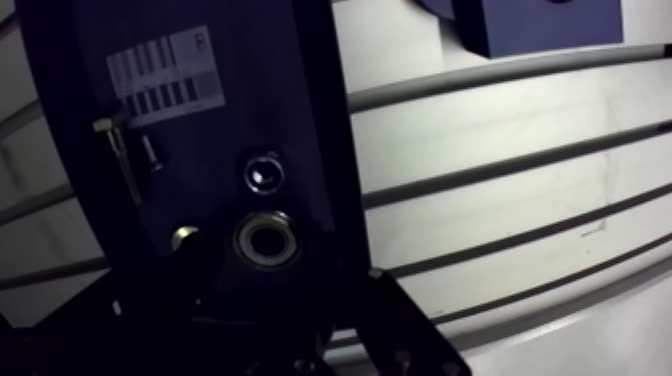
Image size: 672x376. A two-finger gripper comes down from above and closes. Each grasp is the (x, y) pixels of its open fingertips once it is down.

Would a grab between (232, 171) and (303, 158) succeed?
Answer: Yes

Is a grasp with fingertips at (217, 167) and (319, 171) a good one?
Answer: Yes

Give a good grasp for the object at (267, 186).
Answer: [[223, 153], [310, 178]]

